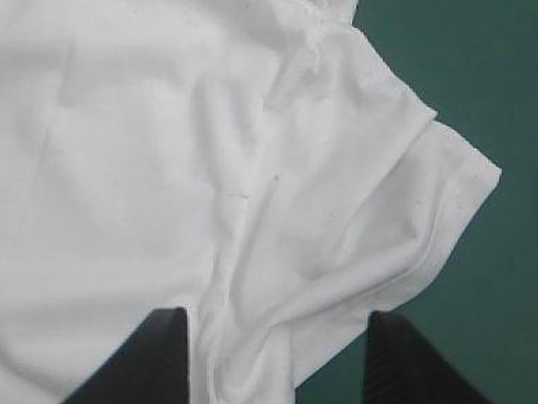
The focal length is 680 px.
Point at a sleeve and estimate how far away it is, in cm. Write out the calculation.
Location: (368, 190)
Edges: (217, 391), (413, 93)
Apparent size = √((413 - 217)² + (391 - 93)²) = 357 px
Actual size ≈ 18.9 cm
Depth = focal length · actual size / apparent size = 680 · 18.9 / 357 = 36.0 cm
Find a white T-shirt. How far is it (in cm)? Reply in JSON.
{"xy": [111, 106], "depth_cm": 37.6}
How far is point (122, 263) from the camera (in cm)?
35.9
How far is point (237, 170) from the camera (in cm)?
36.7
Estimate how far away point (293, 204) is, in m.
0.362
